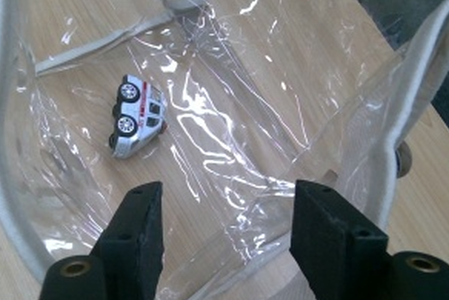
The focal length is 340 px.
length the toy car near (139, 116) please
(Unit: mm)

Roughly 56 millimeters.

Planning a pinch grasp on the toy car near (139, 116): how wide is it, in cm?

3.9 centimeters wide.

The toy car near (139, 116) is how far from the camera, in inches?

9.9 inches.

